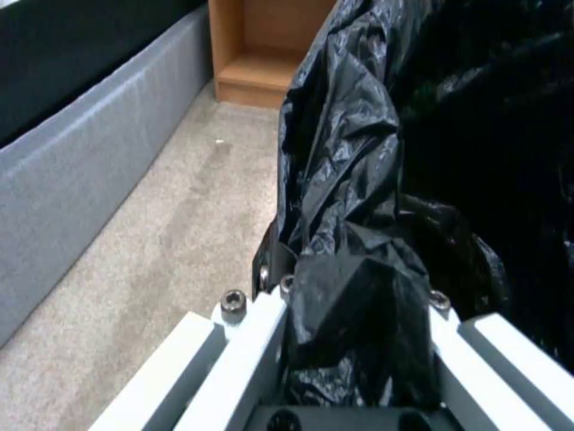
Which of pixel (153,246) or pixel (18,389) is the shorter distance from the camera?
pixel (18,389)

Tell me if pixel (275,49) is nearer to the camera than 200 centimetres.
yes

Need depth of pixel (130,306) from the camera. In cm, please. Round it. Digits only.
49

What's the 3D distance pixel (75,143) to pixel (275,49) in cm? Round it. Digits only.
79

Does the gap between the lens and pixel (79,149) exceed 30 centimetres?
yes

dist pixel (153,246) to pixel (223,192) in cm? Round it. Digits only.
18

